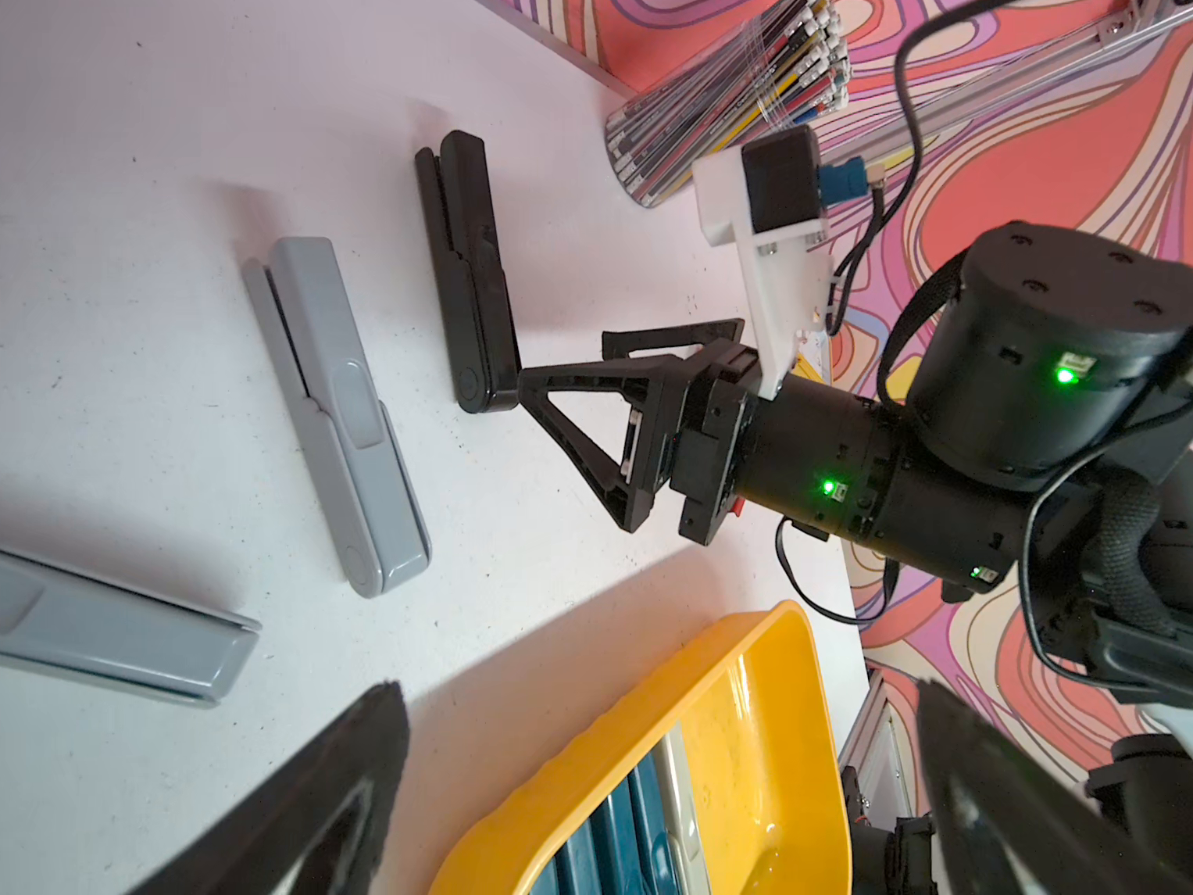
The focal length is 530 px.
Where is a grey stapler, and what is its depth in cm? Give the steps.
Pixel: (299, 297)
Opposite edges: (296, 428), (378, 400)
Apparent span = √((378 − 296)² + (428 − 400)²) = 87 px
True span ≈ 3.5 cm
Distance from the camera = focal length × true span ÷ apparent span = 530 × 3.5 ÷ 87 = 21.3 cm
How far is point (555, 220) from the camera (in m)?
0.383
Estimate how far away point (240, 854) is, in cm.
6.0
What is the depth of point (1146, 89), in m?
0.588
